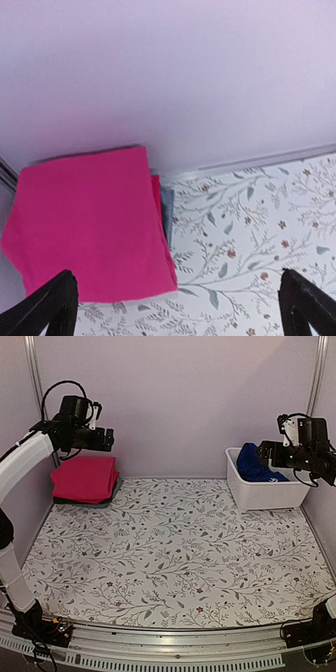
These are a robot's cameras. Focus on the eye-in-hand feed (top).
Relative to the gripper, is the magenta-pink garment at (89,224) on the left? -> yes
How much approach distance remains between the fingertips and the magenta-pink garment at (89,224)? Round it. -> roughly 8 in
